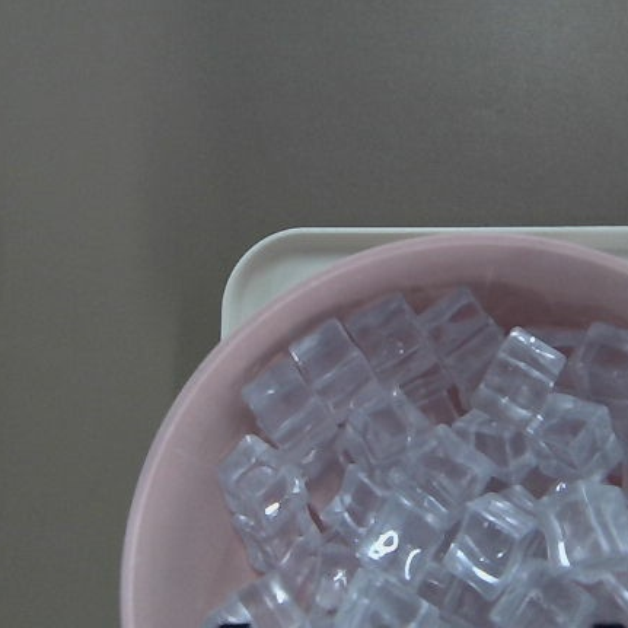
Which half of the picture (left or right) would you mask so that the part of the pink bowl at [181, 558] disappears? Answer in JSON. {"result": "left"}
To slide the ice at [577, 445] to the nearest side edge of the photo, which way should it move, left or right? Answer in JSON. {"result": "right"}
